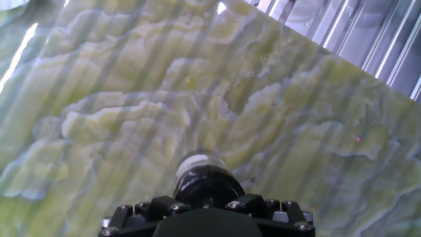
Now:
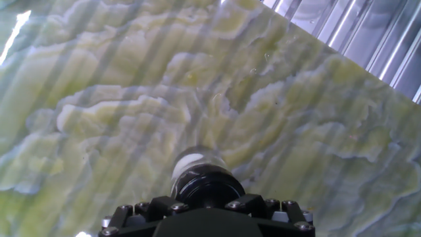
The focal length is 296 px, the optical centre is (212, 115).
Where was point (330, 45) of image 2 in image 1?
[324, 46]
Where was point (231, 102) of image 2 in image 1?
[230, 104]
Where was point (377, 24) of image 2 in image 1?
[371, 23]
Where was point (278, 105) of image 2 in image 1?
[276, 106]
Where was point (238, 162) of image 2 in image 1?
[238, 163]
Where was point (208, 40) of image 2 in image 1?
[205, 45]
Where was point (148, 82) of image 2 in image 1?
[148, 88]
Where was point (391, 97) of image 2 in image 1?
[388, 95]
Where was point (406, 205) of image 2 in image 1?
[409, 202]
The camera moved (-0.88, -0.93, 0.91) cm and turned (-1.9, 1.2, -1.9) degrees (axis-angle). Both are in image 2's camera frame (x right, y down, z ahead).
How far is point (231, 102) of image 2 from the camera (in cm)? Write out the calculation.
In image 1: (230, 104)
Lens distortion: small
Without the rotation = (230, 104) rotated by (1.9, -1.2, 1.9) degrees = (224, 95)
Shift in x = 224 - 231 = -7 px, too small to triangulate
Depth ≈ 35.8 cm
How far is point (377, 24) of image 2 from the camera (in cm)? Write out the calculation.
In image 1: (371, 23)
Lens distortion: small
Without the rotation = (371, 23) rotated by (1.9, -1.2, 1.9) degrees = (368, 18)
Shift in x = 368 - 377 = -9 px, too small to triangulate
Depth ≈ 37.7 cm
